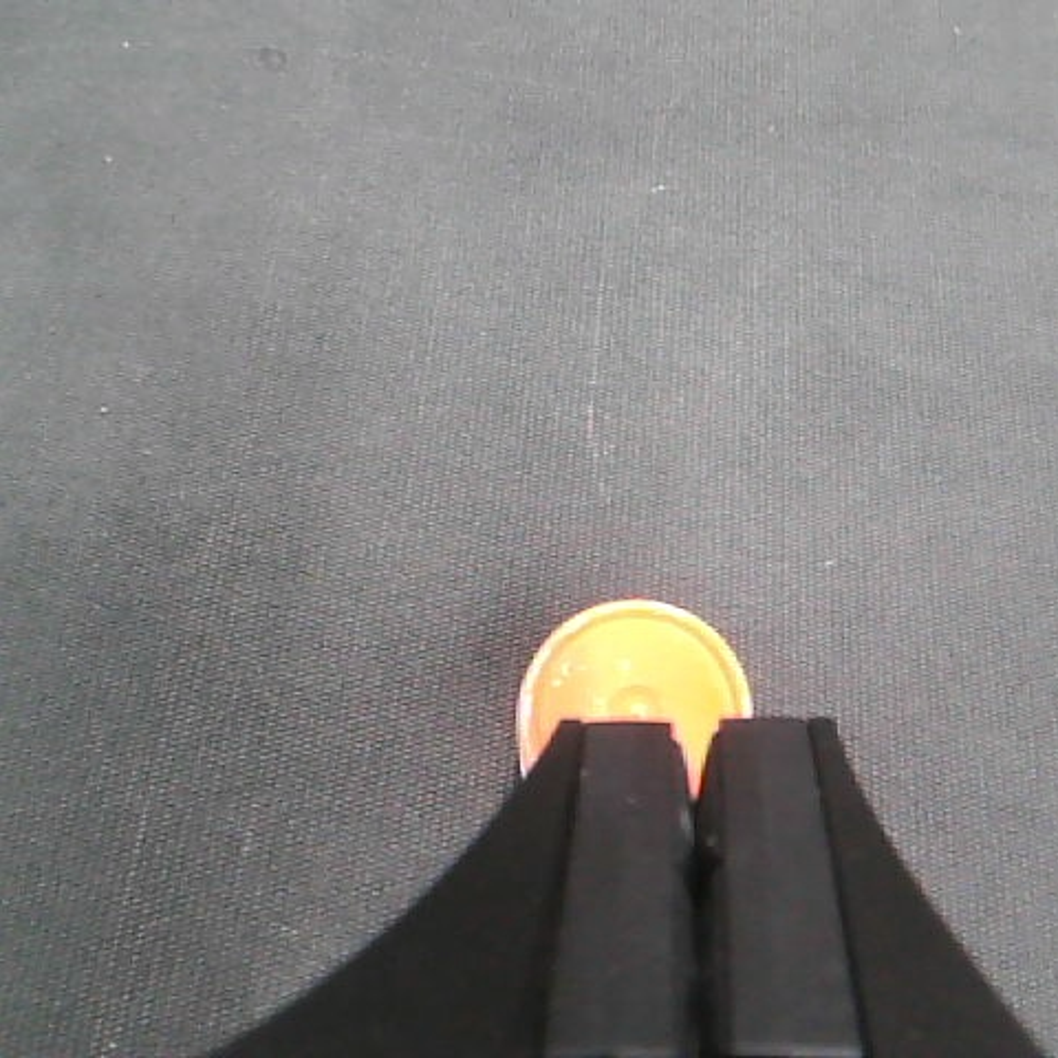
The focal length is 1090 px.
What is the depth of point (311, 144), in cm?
33.9
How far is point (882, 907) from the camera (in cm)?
8.2
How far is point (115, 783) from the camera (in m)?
0.267
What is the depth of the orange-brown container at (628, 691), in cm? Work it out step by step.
Physical size ≈ 4.6 cm
Endpoints: (524, 679), (752, 706)
Apparent size = √((752 - 524)² + (706 - 679)²) = 230 px
Depth = focal length · physical size / apparent size = 1090 · 4.6 / 230 = 21.8 cm
